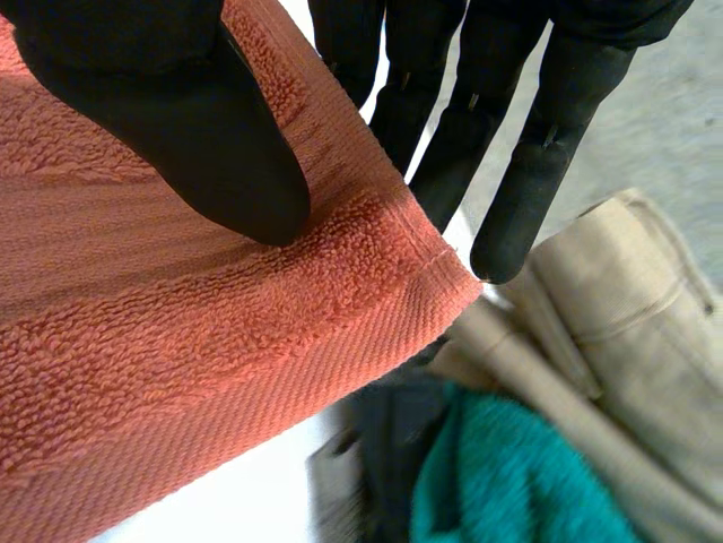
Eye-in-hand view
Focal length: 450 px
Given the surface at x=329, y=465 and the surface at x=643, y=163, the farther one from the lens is the surface at x=643, y=163.
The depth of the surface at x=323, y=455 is 0.210 m.
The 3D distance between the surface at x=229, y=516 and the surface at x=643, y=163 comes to 0.506 m.
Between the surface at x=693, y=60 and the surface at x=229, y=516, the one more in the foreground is the surface at x=229, y=516.
